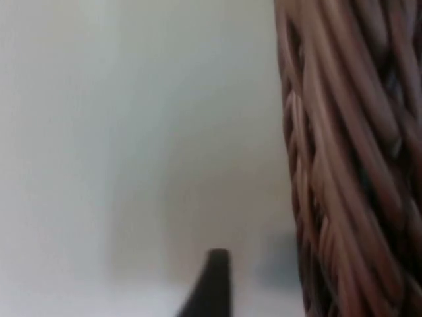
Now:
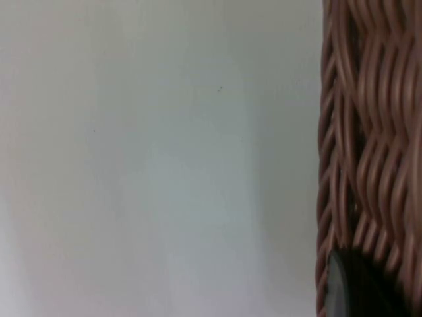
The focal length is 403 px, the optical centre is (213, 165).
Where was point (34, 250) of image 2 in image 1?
out of view
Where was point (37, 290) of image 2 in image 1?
out of view
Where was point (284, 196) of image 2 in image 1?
out of view
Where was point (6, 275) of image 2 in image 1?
out of view
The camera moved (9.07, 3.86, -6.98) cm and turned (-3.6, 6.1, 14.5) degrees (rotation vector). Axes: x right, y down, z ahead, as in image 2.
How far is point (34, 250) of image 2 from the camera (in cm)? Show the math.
In image 1: out of view, so can't triangulate
Estimated depth ≈ 21.1 cm
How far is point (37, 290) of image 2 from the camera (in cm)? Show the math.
In image 1: out of view, so can't triangulate
Estimated depth ≈ 21.4 cm
